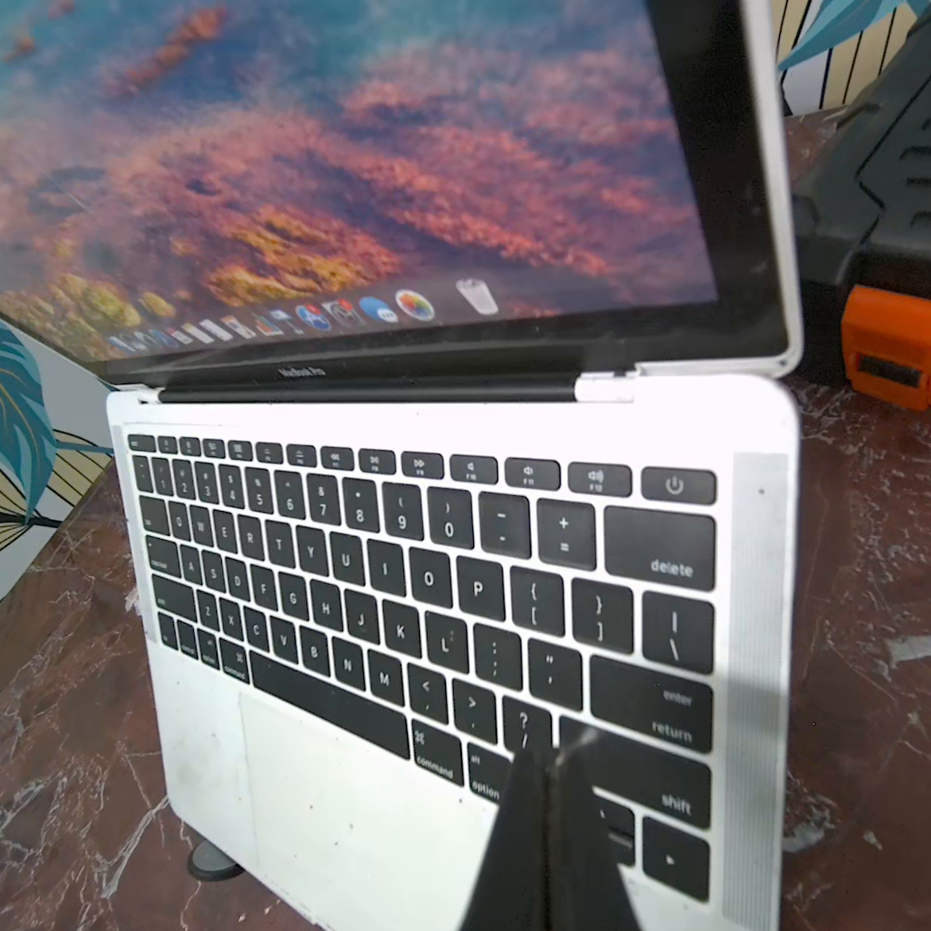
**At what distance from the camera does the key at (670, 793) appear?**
5.2 in

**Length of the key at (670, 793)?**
1.3 in

